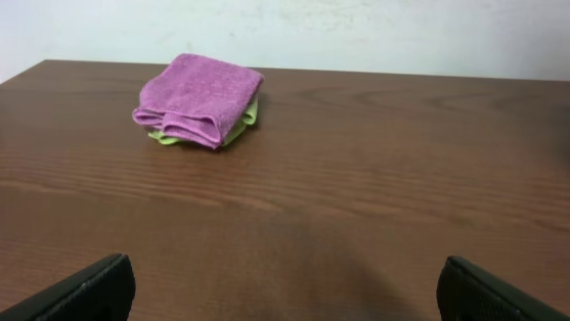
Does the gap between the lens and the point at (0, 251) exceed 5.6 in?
Yes.
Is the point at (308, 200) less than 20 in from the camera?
Yes.
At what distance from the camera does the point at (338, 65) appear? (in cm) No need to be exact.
62
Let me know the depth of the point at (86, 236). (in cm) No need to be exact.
30
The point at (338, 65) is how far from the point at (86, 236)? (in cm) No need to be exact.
49
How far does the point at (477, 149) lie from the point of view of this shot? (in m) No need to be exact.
0.41
